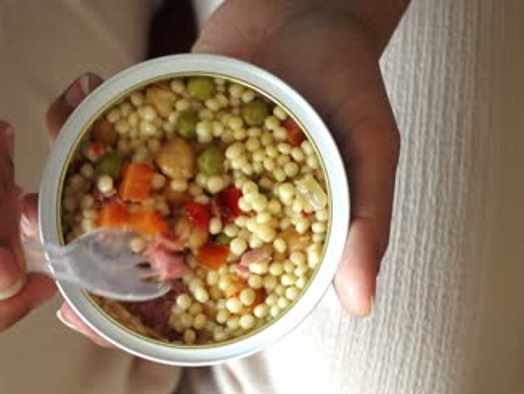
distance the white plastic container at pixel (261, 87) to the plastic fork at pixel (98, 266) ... 78mm
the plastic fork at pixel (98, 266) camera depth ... 438mm
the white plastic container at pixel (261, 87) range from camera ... 445mm
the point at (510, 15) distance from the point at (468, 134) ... 50mm
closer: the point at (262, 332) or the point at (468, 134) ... The point at (262, 332)
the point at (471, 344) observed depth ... 527mm
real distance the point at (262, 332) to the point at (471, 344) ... 128mm
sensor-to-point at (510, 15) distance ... 529mm
